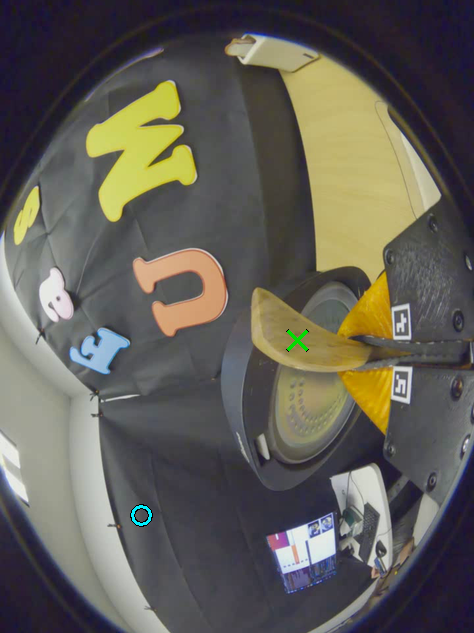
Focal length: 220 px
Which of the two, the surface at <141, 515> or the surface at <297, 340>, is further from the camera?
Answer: The surface at <141, 515> is deeper.
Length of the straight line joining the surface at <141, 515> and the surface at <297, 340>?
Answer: approx 1323 mm
